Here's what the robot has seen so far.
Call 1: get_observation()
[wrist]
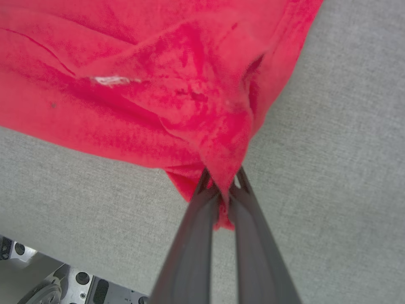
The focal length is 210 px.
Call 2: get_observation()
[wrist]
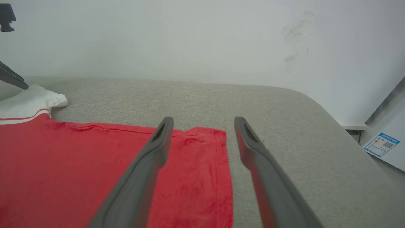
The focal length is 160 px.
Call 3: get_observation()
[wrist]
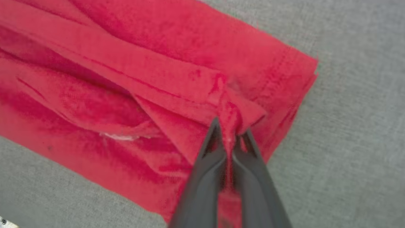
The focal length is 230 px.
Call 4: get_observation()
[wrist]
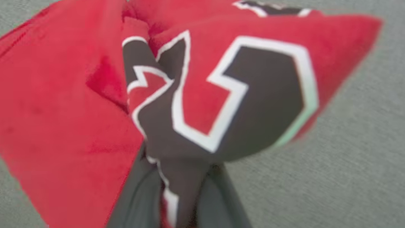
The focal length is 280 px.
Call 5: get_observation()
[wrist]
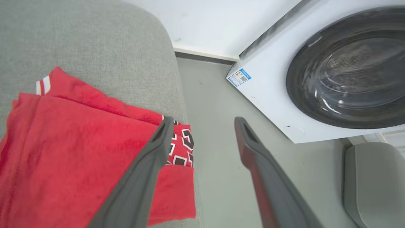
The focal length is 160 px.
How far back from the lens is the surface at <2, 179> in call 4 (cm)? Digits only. 22.3
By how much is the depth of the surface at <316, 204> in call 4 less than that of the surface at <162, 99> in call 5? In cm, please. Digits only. 4.2
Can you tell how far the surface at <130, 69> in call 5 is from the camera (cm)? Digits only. 24.8
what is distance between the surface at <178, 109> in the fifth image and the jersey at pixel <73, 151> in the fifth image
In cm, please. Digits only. 16.0
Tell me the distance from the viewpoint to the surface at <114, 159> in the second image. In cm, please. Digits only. 19.5
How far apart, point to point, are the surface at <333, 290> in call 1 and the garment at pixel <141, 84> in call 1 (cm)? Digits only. 19.6
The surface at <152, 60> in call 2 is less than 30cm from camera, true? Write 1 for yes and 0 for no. 0
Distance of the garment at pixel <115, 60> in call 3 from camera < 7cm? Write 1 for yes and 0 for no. 0
